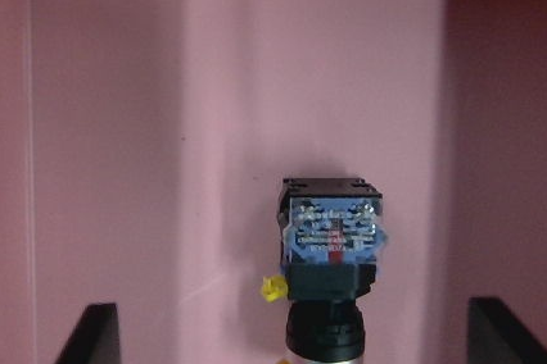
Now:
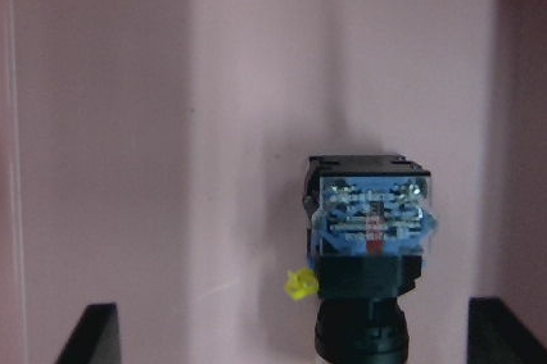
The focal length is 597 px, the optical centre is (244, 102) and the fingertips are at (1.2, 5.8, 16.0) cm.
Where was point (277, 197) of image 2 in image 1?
[255, 213]
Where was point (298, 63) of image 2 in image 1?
[274, 98]
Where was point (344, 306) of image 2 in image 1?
[310, 307]
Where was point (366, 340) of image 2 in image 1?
[327, 335]
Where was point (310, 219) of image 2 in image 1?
[282, 233]
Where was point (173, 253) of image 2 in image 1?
[165, 260]
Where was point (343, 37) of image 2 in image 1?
[312, 77]
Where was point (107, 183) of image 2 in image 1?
[108, 198]
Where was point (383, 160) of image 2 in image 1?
[345, 183]
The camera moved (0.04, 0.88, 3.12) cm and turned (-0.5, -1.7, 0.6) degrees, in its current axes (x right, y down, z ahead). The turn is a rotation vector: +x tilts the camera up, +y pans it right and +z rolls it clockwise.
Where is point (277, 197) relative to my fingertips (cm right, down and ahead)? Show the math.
In image 1: (255, 213)
Lens distortion: small, but the point shifts too little to triangulate reliably
Depth by eye ≈ 19.3 cm
Right of the camera = (x - centre x) · depth / focal length = (277 - 244) · 19.3 / 597 = 1.1 cm
Down from the camera = (y - centre y) · depth / focal length = (197 - 102) · 19.3 / 597 = 3.1 cm
Offset = (right, down, depth) - fingertips = (1.1, 3.1, 19.3) - (1.2, 5.8, 16.0) = (-0.1, -2.7, 3.3) cm
Is that point where the fingertips would close? no
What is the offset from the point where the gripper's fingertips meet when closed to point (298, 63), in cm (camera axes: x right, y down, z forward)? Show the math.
In image 1: (274, 98)
Lens distortion: small
Corrected for the turn = (274, 98) rotated by (0.5, 1.7, -0.6) degrees = (292, 92)
Shift in y = 92 - 63 = 29 px
Pixels from centre = 92 - 102 = -10 px
Depth = (focal length · move down - pixels from centre · move ahead) / shift = (597 · 0.88 - (-10) · 3.12) / 29 = (525.36 - (-31.2)) / 29 = 556.56 / 29 = 19.2 cm
Right of the camera = (x - centre x) · depth / focal length = (298 - 244) · 19.2 / 597 = 1.7 cm
Down from the camera = (y - centre y) · depth / focal length = (63 - 102) · 19.2 / 597 = -1.3 cm
Offset = (right, down, depth) - fingertips = (1.7, -1.3, 19.2) - (1.2, 5.8, 16.0) = (0.5, -7.1, 3.2) cm
Is that point where the fingertips would close? no
